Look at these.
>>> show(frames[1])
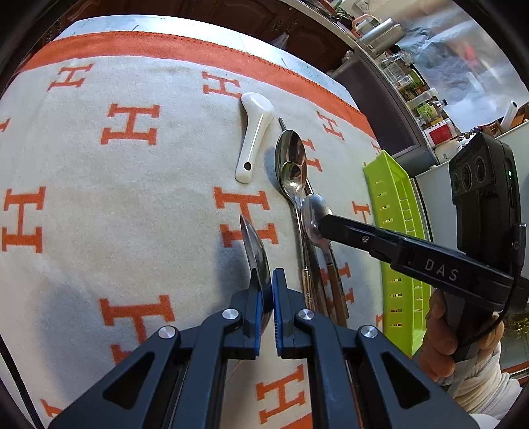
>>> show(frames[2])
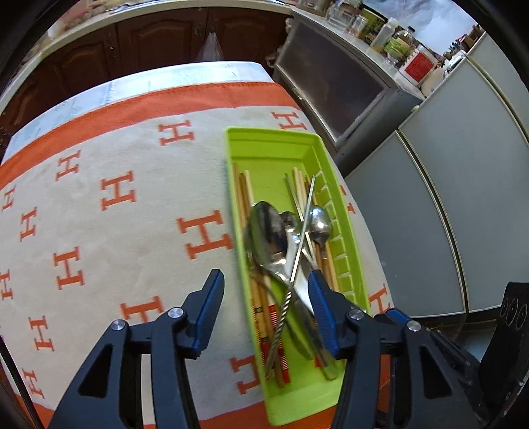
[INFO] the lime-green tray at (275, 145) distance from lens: 23.5 cm
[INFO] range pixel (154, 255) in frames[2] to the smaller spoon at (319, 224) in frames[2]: 18.0 cm
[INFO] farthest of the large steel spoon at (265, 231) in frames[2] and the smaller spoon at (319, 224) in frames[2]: The smaller spoon
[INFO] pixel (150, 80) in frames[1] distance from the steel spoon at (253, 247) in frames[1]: 18.3 cm
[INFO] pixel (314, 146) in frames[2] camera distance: 24.0 cm
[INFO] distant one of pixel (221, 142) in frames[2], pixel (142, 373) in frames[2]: Pixel (221, 142) in frames[2]
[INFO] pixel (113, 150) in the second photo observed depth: 20.4 cm
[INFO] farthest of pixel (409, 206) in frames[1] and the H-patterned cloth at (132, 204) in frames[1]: Pixel (409, 206) in frames[1]
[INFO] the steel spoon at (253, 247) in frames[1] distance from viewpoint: 11.0 cm
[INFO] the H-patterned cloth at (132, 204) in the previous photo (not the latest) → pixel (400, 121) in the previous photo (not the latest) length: 85.5 cm
